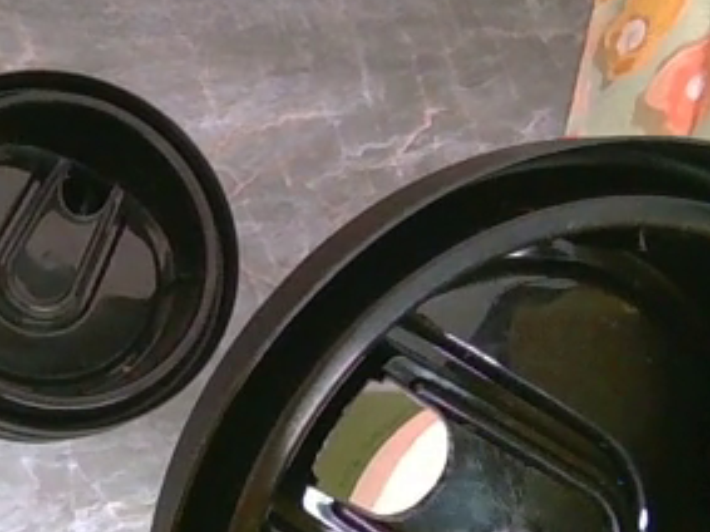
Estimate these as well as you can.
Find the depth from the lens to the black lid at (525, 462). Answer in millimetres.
120
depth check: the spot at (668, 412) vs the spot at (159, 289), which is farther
spot at (159, 289)
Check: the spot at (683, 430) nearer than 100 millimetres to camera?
nope
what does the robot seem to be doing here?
it seems to be looking down at round black lids, maybe to handle one, but the exact task isn't clear.
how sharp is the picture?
a bit soft and grainy
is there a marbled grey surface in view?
yes, there is
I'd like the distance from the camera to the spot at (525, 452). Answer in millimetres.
120
